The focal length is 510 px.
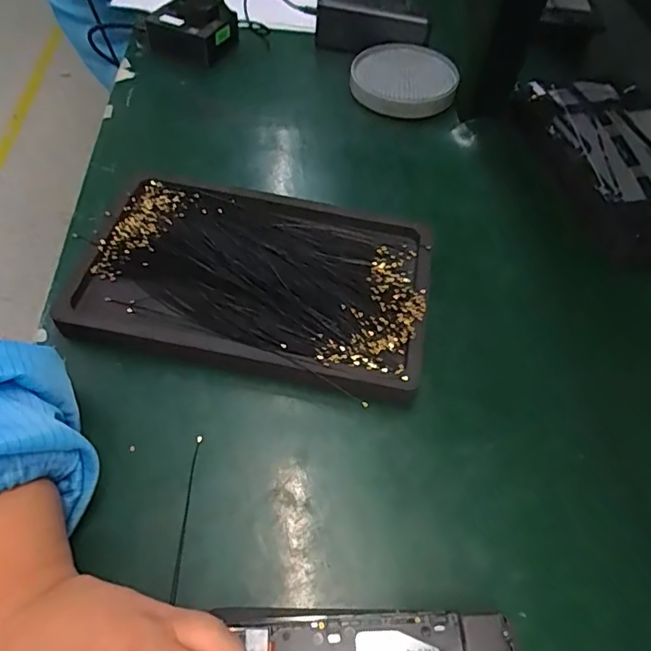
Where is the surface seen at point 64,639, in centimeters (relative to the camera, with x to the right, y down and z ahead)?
(-9.9, 11.9, 19.4)

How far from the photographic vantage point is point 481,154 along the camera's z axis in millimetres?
479

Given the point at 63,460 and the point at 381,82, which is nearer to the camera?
the point at 63,460

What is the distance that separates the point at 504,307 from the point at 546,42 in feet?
1.15

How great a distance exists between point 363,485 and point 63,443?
0.544 feet

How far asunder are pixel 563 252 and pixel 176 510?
0.35m

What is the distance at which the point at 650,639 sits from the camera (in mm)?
262

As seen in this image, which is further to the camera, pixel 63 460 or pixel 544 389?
pixel 544 389

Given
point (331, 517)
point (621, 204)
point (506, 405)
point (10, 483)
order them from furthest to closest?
point (621, 204)
point (506, 405)
point (331, 517)
point (10, 483)

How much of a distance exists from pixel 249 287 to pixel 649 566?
29.0 cm

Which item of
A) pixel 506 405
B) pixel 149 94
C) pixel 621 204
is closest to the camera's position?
pixel 506 405

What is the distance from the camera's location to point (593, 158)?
18.26 inches

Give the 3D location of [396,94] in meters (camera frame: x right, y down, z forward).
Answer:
(0.069, -0.223, 0.495)

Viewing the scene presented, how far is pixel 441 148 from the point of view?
1.593ft

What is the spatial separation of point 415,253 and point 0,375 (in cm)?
28.2

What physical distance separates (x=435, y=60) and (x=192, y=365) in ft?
1.30

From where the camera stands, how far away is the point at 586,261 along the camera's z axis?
1.376 feet

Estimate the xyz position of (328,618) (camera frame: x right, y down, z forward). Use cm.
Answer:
(0.1, 14.0, 24.5)

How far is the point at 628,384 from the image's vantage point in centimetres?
36.2

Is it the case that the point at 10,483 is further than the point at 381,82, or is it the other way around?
the point at 381,82

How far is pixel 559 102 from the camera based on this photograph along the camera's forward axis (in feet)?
1.66

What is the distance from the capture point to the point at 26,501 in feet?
0.74

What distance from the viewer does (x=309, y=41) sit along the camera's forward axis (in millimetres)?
548
